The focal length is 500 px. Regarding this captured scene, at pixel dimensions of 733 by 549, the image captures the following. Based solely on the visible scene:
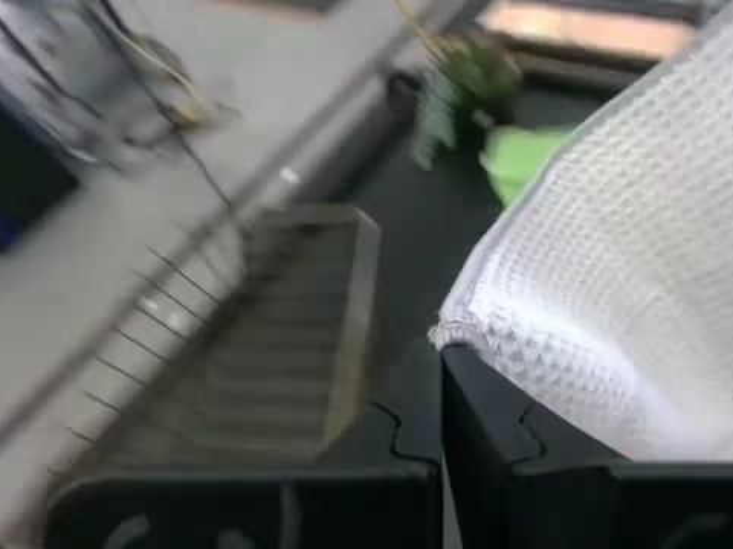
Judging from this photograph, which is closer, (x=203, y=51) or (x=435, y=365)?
(x=435, y=365)

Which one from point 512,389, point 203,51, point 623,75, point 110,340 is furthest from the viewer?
point 203,51

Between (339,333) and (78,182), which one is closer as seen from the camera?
(339,333)

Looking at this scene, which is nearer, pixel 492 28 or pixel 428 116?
pixel 428 116

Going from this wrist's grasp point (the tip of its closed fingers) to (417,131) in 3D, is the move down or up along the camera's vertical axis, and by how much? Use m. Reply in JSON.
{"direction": "up", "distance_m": 0.213}

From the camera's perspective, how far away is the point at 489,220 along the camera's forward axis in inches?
21.43

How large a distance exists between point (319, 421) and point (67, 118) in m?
2.958

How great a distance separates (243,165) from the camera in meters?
2.157

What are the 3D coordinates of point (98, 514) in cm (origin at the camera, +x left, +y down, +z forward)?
(1.9, 1.8, 3.7)

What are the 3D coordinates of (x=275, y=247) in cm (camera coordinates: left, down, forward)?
(10.6, -3.1, 58.9)

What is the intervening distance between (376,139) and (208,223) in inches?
57.87

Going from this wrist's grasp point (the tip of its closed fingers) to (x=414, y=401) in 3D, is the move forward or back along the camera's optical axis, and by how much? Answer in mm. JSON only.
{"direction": "back", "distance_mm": 35}

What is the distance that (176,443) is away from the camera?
48.1cm

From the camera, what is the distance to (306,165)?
2.037 metres

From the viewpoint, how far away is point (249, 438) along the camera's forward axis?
464 millimetres

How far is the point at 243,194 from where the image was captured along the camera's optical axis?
2039mm

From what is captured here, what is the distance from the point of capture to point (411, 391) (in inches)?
3.09

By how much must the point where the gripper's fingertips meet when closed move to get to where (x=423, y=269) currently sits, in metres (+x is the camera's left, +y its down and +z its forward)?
(-0.046, -0.026, 0.419)

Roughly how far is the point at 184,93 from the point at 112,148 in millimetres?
453

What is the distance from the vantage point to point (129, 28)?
3.057m

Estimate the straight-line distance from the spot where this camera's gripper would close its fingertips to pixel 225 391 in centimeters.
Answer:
43.2

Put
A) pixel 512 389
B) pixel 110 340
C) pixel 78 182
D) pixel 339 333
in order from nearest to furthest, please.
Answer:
pixel 512 389 < pixel 339 333 < pixel 110 340 < pixel 78 182

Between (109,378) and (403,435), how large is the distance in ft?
6.032

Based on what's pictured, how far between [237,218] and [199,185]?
0.330m

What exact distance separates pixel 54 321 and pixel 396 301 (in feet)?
6.036

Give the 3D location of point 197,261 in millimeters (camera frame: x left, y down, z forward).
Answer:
(627, -48, 1879)

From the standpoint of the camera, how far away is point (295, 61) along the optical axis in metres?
2.542
